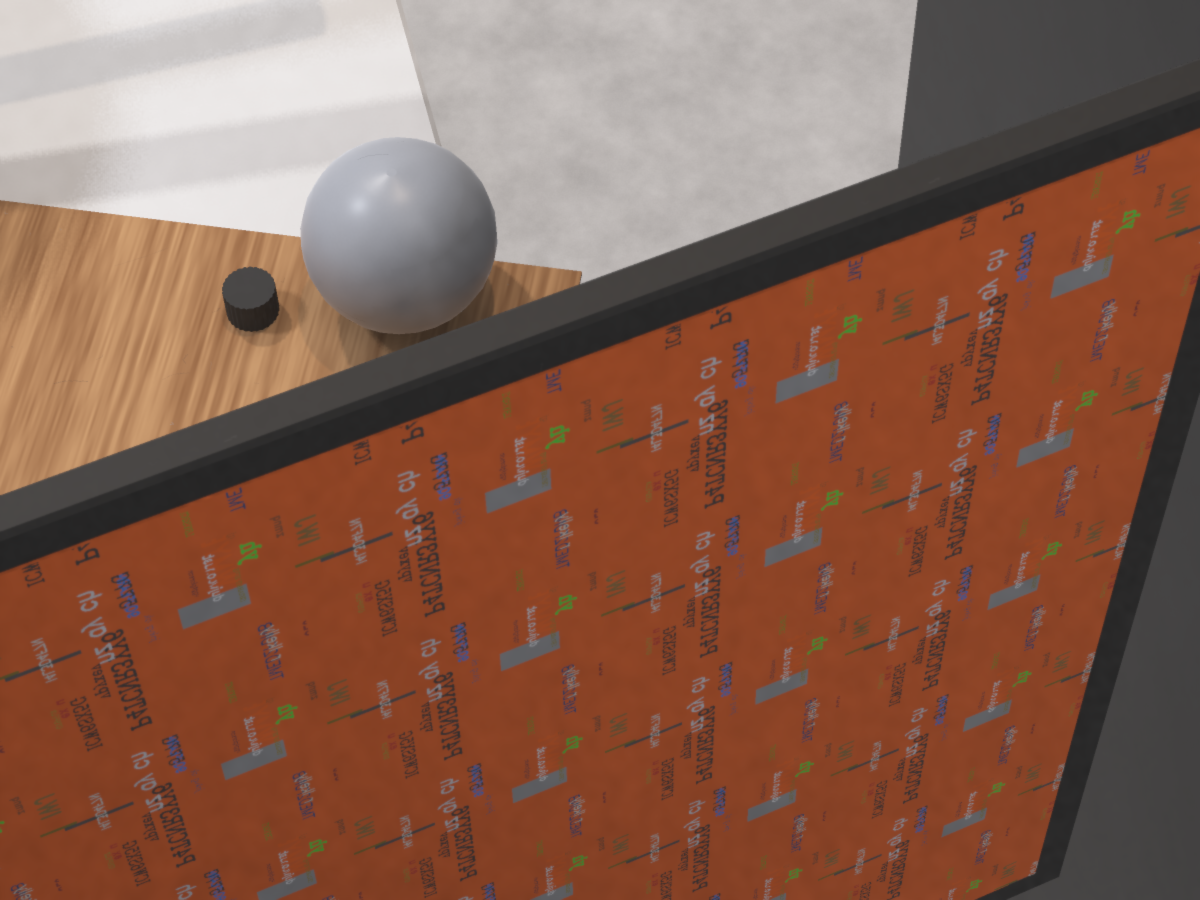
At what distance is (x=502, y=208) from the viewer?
2.169 m

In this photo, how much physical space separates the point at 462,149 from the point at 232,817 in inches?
67.84

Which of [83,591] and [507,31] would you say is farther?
[507,31]

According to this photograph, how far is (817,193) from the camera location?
217.2 centimetres

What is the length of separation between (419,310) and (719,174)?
1313 mm

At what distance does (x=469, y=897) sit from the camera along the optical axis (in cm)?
58.0

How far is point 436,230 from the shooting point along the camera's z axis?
2.892ft

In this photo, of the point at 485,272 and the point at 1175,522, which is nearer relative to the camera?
the point at 485,272

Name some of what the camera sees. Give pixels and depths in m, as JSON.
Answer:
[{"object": "ball", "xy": [398, 235], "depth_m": 0.879}]

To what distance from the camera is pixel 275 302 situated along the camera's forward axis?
928 millimetres

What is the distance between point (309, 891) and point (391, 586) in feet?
0.339

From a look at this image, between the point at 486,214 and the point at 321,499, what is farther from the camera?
the point at 486,214

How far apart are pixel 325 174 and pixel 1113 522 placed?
15.66 inches

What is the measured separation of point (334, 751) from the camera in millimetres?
506

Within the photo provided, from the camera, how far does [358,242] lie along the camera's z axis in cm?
88.1

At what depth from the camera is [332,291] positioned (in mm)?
895

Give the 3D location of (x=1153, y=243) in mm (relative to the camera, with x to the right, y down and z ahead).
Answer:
(99, -37, 487)

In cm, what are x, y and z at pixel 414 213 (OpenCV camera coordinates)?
(-6.0, -7.6, 87.9)
